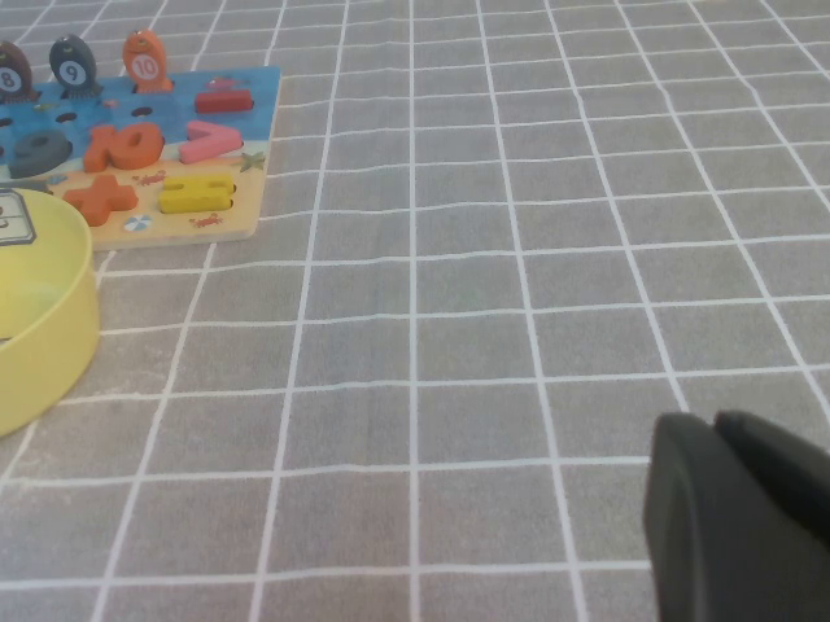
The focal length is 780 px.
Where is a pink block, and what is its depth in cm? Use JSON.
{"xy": [212, 139], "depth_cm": 42.5}
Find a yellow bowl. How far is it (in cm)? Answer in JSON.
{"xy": [47, 281], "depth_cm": 34.8}
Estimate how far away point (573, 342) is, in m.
0.309
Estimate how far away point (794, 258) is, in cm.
33.7
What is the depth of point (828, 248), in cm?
34.1
